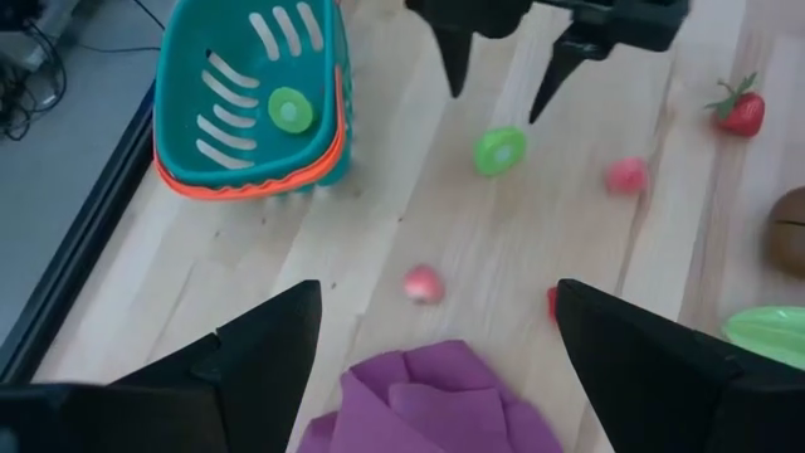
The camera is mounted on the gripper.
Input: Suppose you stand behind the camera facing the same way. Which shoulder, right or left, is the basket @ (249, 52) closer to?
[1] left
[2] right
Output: 1
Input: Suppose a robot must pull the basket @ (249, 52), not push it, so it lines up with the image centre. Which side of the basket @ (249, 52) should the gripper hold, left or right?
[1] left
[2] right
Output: 2
